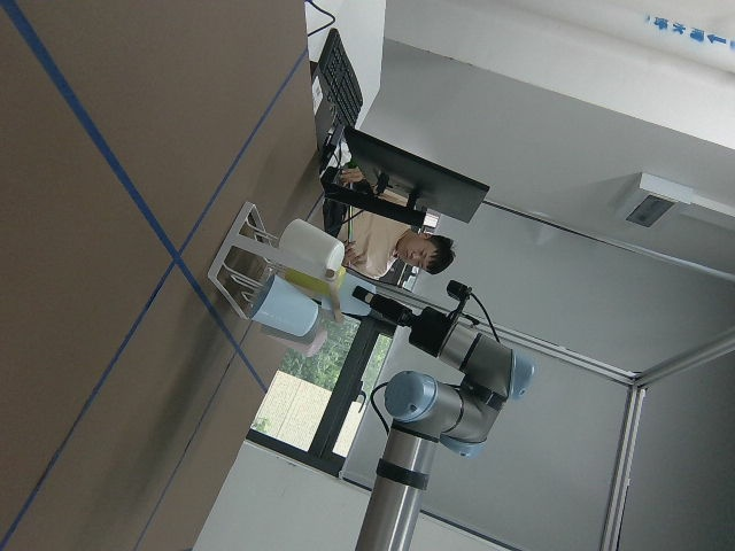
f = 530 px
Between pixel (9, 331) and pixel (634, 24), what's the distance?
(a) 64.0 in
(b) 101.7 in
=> b
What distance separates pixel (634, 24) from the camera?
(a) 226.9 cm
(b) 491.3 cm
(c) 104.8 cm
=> a
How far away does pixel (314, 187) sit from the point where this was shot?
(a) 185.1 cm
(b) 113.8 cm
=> b
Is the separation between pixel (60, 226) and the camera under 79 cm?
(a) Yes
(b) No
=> a
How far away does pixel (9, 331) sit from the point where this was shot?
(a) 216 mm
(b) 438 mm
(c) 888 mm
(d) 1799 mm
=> b
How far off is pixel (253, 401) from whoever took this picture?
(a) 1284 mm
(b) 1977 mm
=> a
